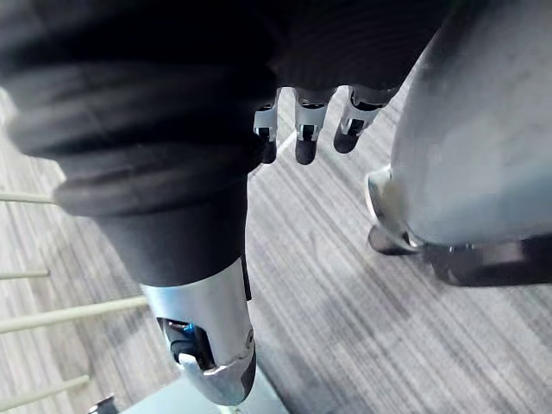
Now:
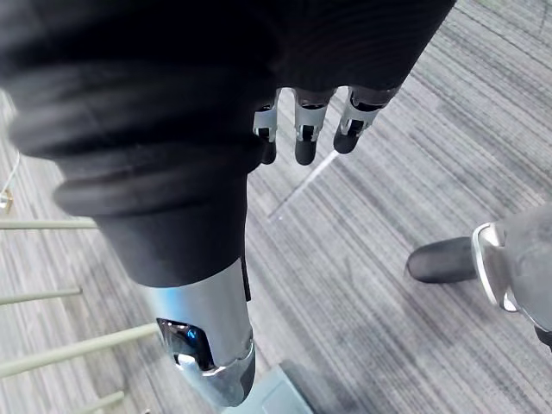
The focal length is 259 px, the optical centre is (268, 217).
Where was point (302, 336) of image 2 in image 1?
[266, 312]
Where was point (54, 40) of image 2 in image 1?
on the gripper
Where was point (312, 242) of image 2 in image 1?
[279, 217]
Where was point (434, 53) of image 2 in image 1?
hidden
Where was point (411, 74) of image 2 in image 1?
hidden
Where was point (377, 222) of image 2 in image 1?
[342, 196]
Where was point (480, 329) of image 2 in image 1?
[437, 300]
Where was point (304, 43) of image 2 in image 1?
on the gripper
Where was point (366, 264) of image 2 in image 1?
[330, 238]
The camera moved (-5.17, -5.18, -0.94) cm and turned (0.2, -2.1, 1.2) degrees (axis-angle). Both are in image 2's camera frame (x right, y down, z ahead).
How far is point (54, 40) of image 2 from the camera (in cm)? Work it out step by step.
In image 1: it moves with the camera, so can't triangulate
Depth ≈ 3.9 cm
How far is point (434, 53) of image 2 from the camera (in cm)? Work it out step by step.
In image 1: hidden, so can't triangulate
Depth ≈ 48.2 cm
